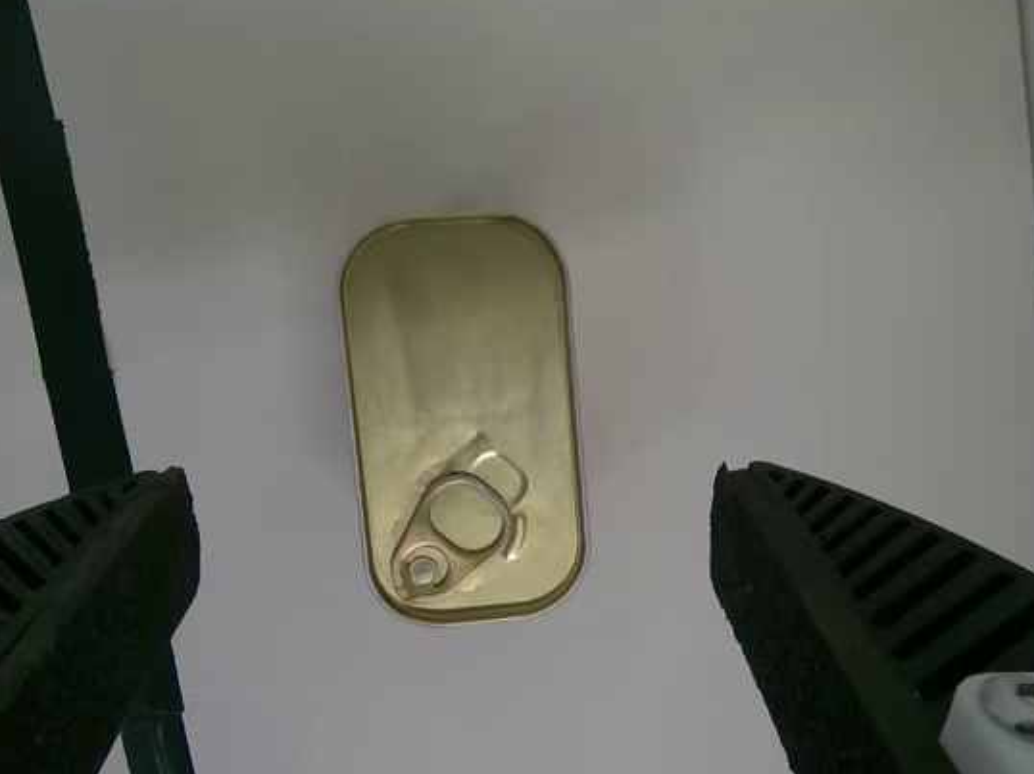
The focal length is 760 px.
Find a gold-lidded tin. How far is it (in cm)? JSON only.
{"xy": [454, 304], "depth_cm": 18.2}
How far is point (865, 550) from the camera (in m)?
0.090
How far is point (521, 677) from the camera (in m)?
0.240
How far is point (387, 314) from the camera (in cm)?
18.1
